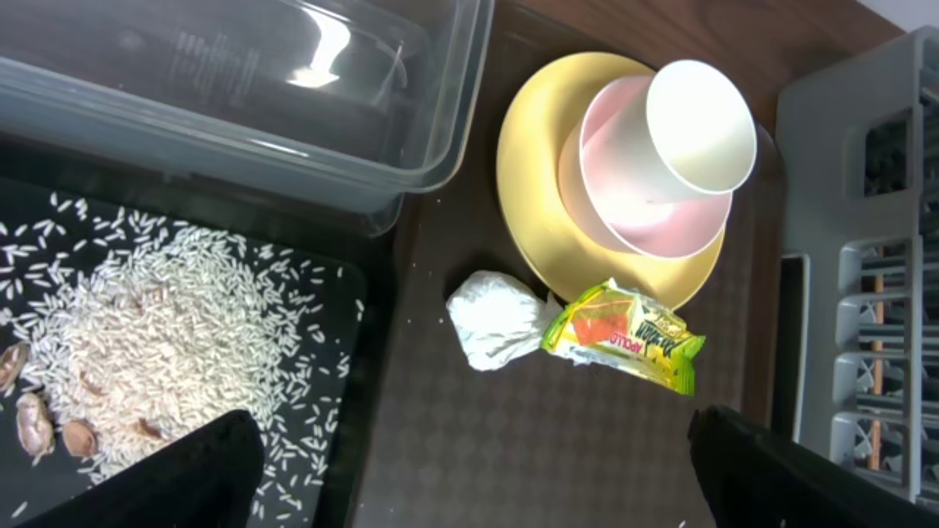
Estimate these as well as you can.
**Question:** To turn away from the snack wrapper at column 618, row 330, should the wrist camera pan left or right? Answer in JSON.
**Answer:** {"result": "left"}

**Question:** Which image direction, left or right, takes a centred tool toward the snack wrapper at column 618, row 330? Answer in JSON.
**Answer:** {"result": "right"}

